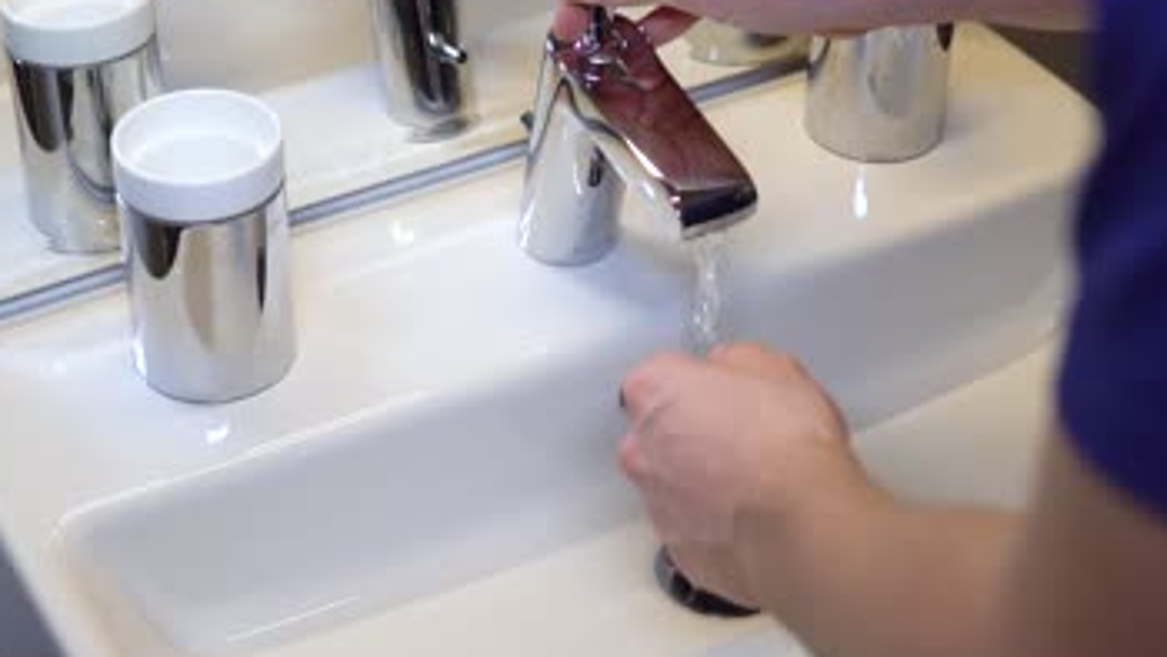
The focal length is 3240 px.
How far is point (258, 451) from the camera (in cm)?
129.6
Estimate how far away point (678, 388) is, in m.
1.232
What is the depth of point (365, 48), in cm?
143.8
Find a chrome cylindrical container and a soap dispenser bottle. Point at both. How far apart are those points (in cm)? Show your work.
Chrome cylindrical container: at (205, 245), depth ~ 127.4 cm
Soap dispenser bottle: at (891, 58), depth ~ 144.0 cm
Offset across the image ~ 29.6 cm
Depth offset = 144.0 - 127.4 = 16.6 cm
Straight-line distance = sqrt(offset across the image**2 + depth offset**2) = sqrt(29.6**2 + 16.6**2) = 33.9 cm
